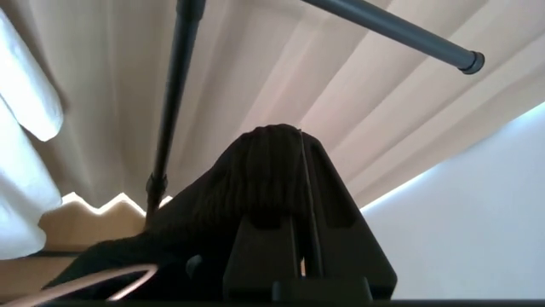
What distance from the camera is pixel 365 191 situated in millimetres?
1267

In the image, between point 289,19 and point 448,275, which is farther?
point 448,275

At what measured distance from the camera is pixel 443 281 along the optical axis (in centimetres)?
95.6

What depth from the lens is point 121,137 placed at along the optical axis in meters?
0.845

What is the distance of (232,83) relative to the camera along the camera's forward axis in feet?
2.264

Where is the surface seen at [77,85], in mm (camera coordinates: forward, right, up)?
(622, -435, 154)

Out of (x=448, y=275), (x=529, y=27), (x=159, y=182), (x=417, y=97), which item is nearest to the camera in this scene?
(x=159, y=182)

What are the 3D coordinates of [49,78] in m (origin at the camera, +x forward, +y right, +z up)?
(0.563, -0.452, 0.155)

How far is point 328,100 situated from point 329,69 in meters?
0.108

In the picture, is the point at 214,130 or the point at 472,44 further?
the point at 214,130

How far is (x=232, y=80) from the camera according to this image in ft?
2.238

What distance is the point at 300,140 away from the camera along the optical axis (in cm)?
12.2

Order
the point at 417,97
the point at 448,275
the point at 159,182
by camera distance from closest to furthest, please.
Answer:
the point at 159,182
the point at 417,97
the point at 448,275

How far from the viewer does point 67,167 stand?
0.829 m

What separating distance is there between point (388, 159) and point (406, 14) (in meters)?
0.615

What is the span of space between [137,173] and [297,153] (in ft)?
3.321

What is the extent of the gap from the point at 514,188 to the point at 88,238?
58.84 inches

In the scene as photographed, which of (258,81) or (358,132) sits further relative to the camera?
(358,132)

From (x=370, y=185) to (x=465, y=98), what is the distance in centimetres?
54.1

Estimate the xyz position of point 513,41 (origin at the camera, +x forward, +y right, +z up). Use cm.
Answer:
(61.9, 54.7, 25.4)

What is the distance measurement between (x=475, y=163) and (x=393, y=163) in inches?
10.29

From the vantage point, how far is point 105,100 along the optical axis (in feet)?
2.314

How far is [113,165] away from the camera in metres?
0.965
